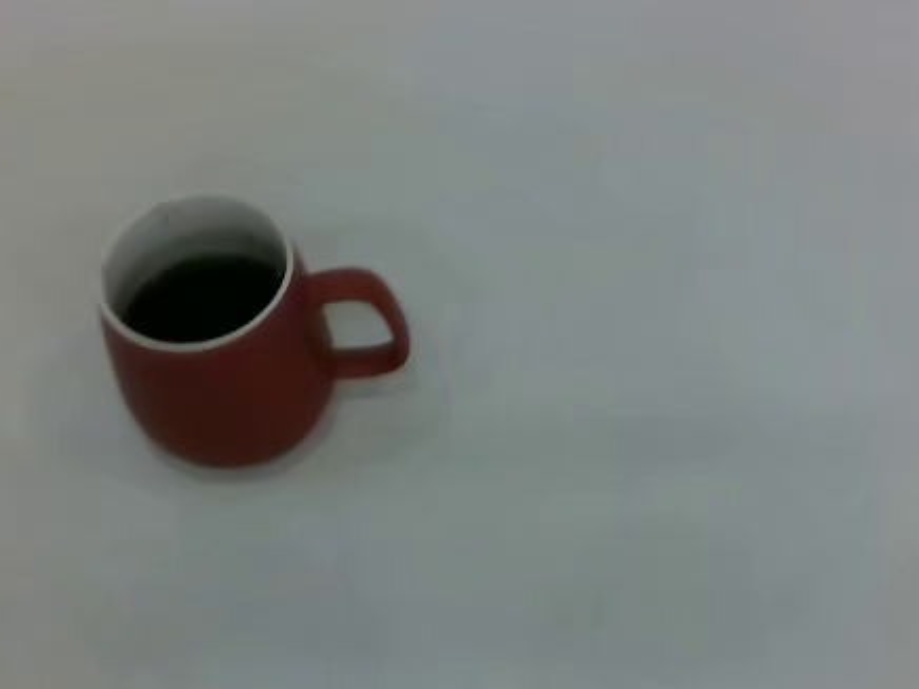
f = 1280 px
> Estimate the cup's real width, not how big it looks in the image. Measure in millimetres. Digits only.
97
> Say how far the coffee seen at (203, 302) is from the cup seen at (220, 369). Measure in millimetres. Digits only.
67
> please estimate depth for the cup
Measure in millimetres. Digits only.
509
